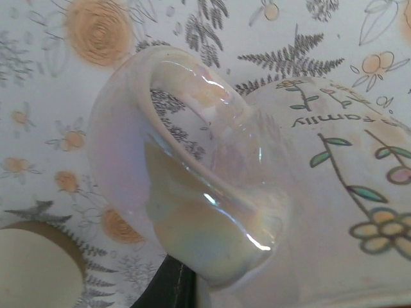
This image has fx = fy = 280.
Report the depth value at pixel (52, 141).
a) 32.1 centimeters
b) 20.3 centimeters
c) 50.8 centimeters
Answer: b) 20.3 centimeters
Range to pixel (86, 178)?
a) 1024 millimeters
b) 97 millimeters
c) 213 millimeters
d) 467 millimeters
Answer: c) 213 millimeters
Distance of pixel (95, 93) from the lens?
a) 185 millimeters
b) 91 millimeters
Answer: a) 185 millimeters
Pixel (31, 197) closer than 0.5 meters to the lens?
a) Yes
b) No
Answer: a) Yes
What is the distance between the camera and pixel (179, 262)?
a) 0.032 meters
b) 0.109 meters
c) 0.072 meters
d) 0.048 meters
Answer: c) 0.072 meters
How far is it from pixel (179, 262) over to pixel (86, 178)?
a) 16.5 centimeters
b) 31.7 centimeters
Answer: a) 16.5 centimeters
